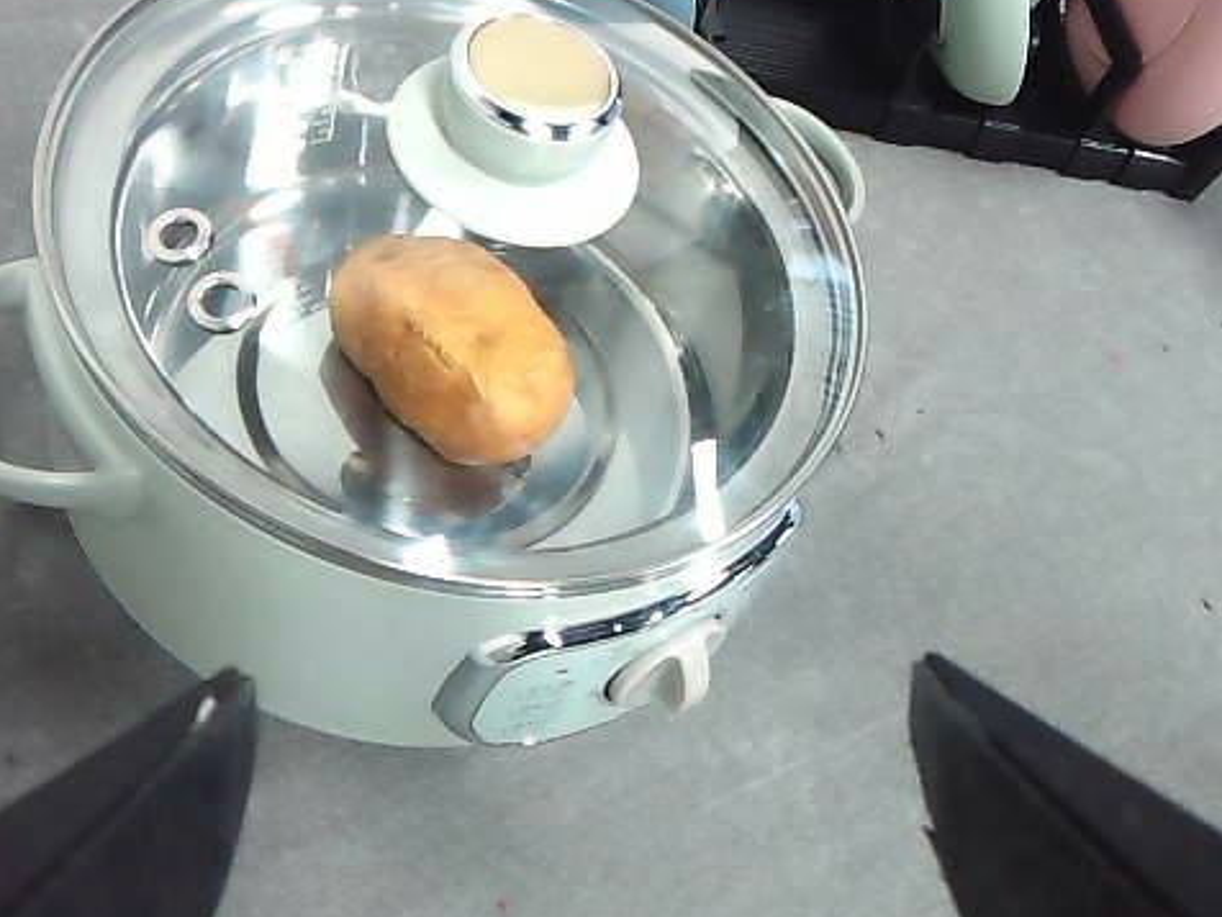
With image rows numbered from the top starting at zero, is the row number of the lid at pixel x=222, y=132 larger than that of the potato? no
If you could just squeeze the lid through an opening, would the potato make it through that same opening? yes
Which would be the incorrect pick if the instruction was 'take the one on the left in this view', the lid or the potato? the potato
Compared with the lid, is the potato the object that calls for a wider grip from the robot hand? no
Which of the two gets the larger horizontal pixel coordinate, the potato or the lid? the potato
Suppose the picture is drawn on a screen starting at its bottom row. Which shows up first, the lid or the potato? the potato
